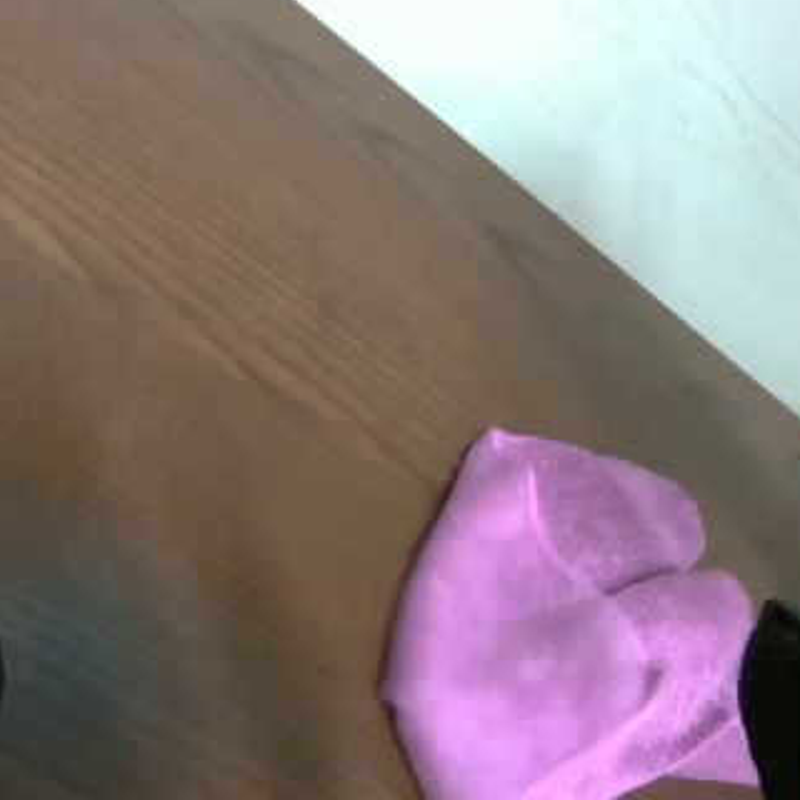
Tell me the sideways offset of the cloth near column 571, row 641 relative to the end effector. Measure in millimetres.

Right: 81 millimetres.

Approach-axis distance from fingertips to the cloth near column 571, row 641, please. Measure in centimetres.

16 centimetres.

